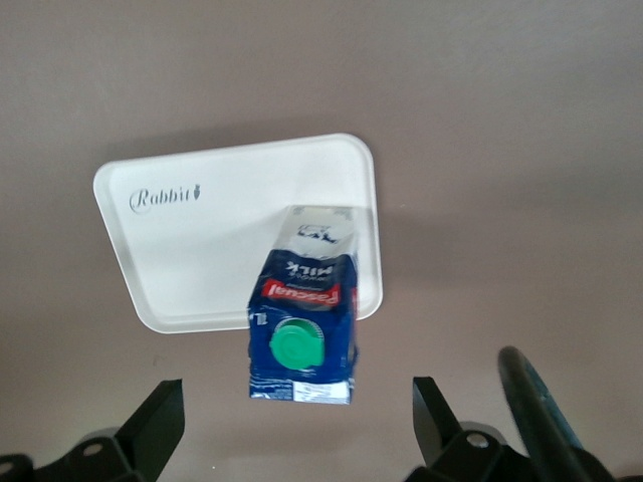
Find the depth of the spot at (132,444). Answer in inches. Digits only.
4.4

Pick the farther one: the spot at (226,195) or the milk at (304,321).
spot at (226,195)

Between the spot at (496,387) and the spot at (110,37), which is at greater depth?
spot at (496,387)

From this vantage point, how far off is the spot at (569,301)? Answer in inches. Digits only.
18.1

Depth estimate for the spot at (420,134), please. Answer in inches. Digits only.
15.6

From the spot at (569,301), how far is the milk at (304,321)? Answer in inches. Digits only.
14.5

